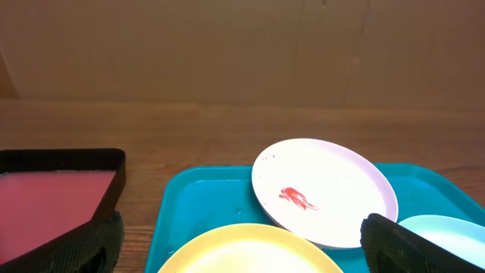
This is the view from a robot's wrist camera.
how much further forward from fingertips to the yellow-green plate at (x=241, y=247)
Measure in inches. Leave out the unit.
4.4
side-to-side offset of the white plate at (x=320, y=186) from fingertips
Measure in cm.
11.0 right
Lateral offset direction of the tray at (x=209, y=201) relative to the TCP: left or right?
left
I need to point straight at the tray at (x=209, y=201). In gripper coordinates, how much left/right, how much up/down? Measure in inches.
1.7 left, 5.7 down
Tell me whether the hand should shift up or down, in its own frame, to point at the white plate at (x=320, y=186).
down
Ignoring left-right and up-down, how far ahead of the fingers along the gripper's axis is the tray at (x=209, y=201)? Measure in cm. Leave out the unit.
18.2
